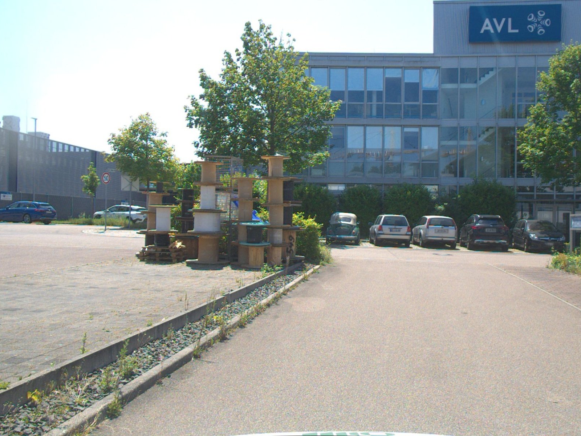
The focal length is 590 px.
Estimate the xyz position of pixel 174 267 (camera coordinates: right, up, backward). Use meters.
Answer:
(-2.93, -1.18, -14.91)

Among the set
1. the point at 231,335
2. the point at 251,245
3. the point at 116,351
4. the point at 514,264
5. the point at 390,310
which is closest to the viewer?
the point at 116,351

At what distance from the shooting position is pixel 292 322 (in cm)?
864

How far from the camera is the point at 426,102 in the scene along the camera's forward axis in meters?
37.6

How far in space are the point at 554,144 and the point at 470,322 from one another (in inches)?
936

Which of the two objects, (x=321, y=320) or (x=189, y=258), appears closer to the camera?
(x=321, y=320)

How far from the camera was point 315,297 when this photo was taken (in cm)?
1110

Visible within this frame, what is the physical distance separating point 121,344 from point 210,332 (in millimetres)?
1530

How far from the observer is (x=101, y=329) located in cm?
693

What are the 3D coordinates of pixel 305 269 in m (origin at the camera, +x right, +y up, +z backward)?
(0.39, -1.30, -15.58)

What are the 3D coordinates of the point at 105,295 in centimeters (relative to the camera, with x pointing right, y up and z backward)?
(-301, -121, -971)

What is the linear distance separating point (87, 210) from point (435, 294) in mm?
45219

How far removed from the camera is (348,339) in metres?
7.39

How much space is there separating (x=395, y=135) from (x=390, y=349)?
32.1 metres

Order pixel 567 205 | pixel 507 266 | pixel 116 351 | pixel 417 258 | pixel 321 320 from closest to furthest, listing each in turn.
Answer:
pixel 116 351 < pixel 321 320 < pixel 507 266 < pixel 417 258 < pixel 567 205

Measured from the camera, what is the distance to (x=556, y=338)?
24.2ft

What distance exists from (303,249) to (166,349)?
1163 cm

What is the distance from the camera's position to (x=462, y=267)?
56.9 ft

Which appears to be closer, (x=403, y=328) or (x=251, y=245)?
(x=403, y=328)

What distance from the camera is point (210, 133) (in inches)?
1178

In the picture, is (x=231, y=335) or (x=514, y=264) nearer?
(x=231, y=335)

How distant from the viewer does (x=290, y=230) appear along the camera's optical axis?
16.3m

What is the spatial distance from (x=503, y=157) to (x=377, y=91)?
32.5 ft
